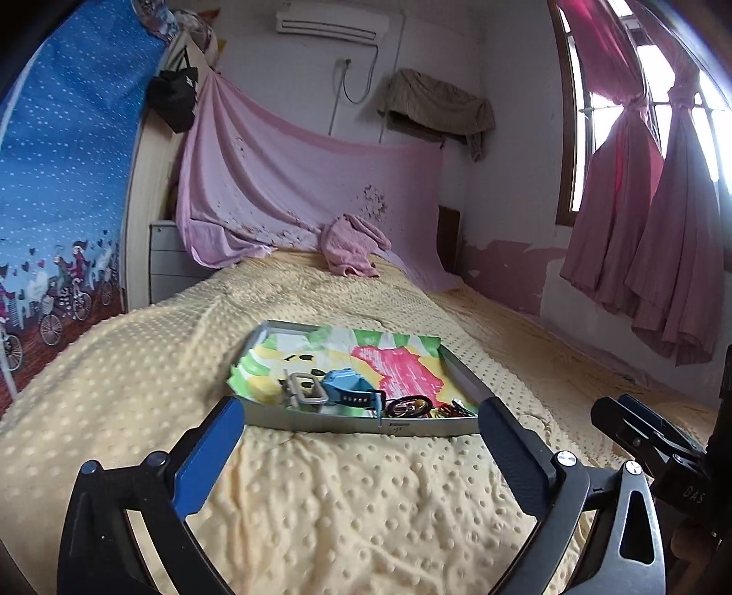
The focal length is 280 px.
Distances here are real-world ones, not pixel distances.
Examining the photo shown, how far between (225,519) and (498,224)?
5.920 feet

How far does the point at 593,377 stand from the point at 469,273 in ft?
4.078

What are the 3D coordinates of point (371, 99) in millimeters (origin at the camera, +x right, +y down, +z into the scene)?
(63, -1496, 1492)

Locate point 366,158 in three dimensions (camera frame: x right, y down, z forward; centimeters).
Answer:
(3.0, -104.2, 161.4)

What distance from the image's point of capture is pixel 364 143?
1.588 m

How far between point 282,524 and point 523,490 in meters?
0.184

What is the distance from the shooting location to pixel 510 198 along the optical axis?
1395 mm

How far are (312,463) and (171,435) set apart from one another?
139 mm

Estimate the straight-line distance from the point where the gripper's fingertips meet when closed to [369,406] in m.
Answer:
0.187

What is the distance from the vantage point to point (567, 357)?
0.812 meters

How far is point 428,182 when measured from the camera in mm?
1734

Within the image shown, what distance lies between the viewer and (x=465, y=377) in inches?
17.87

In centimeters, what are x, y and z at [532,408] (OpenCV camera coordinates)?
(29.6, 15.5, 40.9)

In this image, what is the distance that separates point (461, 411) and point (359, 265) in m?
0.925

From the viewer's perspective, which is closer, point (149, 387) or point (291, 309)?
point (149, 387)

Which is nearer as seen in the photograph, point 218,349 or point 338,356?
point 218,349

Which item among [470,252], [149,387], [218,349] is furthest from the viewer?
[470,252]

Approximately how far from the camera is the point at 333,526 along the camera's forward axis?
0.584 ft

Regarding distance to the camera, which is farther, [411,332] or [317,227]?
[317,227]

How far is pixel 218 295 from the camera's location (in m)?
0.605

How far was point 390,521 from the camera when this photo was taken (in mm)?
195

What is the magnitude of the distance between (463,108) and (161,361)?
2167 millimetres

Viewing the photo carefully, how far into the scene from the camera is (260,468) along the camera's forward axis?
214mm

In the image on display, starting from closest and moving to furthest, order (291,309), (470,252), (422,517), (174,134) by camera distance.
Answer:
(422,517) < (291,309) < (174,134) < (470,252)

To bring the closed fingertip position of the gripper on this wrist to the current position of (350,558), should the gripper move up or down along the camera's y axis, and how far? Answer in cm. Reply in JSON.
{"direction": "down", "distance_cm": 14.4}

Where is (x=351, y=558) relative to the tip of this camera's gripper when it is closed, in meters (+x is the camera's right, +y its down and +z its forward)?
(-0.008, 0.144, 0.024)

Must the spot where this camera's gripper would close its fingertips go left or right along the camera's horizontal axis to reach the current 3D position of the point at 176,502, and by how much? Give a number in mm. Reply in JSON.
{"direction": "left", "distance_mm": 49}
